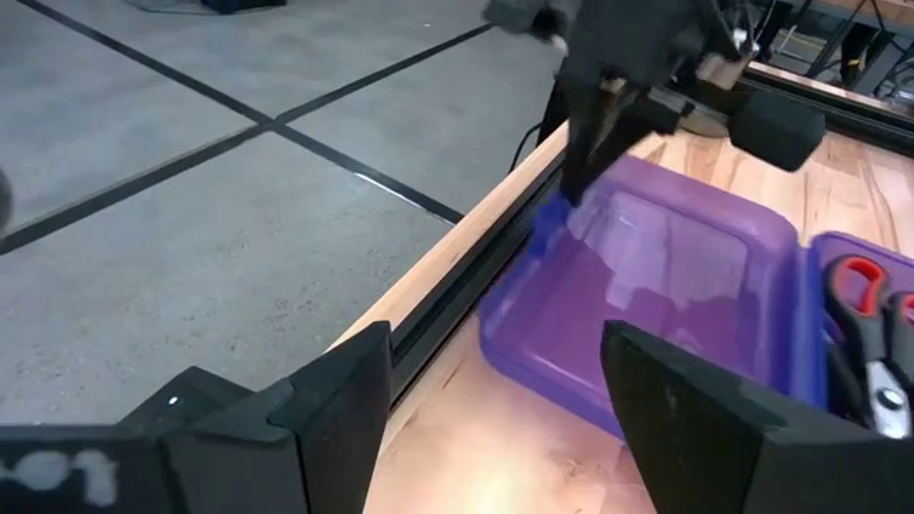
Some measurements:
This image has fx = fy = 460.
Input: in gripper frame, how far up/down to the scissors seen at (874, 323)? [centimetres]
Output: 6.1 cm down.
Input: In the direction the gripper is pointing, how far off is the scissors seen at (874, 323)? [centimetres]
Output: 12.7 cm.
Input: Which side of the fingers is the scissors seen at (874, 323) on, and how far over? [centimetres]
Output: 21.5 cm right.
